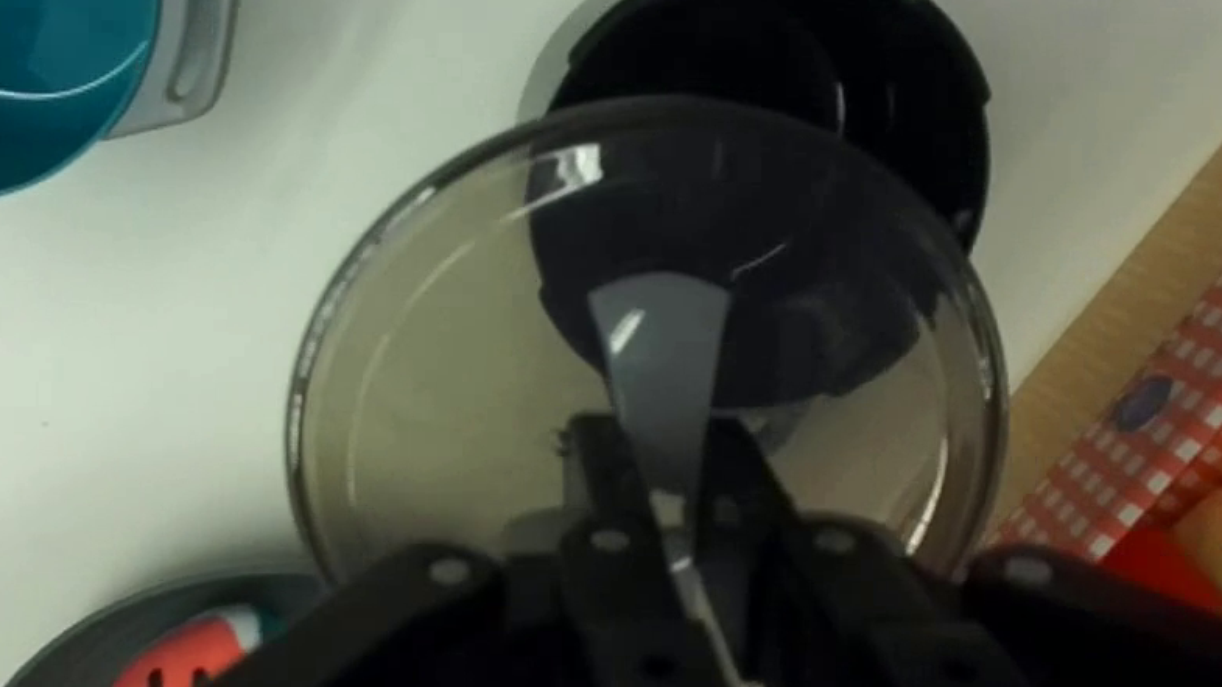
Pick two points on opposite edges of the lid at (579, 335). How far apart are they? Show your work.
Physical span ~ 10.5 cm
Opposite edges: (305, 339), (993, 330)
Apparent span = sqrt((993 - 305)**2 + (339 - 330)**2) = 688 px
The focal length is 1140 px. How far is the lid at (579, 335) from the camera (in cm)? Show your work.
Depth = focal length * physical span / apparent span = 1140 * 10.5 / 688 = 17.4 cm
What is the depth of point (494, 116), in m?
0.352
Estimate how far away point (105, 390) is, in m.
0.382
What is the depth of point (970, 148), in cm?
27.4
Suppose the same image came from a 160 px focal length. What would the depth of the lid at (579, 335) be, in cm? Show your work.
Depth = focal length * physical span / apparent span = 160 * 10.5 / 688 = 2.4 cm
